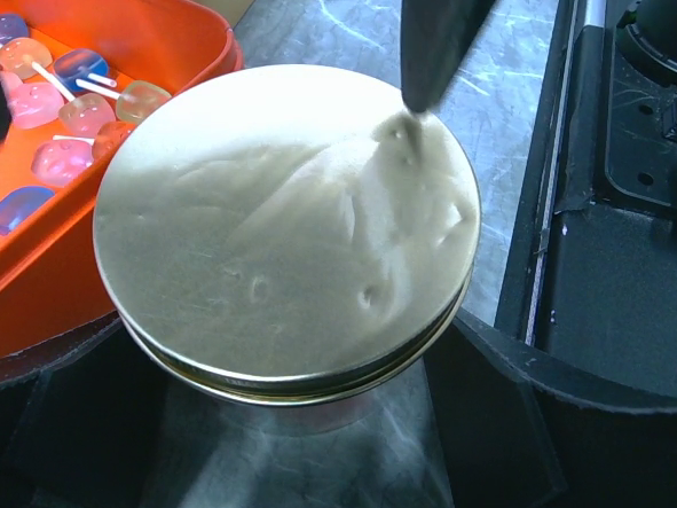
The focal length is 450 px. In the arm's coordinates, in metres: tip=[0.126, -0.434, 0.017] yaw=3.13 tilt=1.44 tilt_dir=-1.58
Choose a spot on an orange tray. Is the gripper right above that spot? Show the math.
Orange tray: pixel (29, 283)
Going straight down, the gripper lands at: (301, 299)
Offset right in the image ≈ -0.064 m
Offset up in the image ≈ -0.017 m (measured parallel to the ground, though from here the point appears above the landing spot)
Image right, in the arm's axes = (cos(yaw), sin(yaw)) = (cos(3.13), sin(3.13)) = (-1.000, 0.012)
Image up, in the arm's axes = (-sin(yaw), cos(yaw)) = (-0.012, -1.000)
Move = offset right · image right + offset up · image up = -0.064 · (-1.000, 0.012) + (-0.017) · (-0.012, -1.000) = (0.064, 0.016) m
New position = tip + move = (0.126, -0.434) + (0.064, 0.016) = (0.190, -0.418) m
Distance to move = √(0.064² + 0.016²) = 0.066 m
Lined up (within 0.02 m)? 0.066 ≥ 0.02, so no
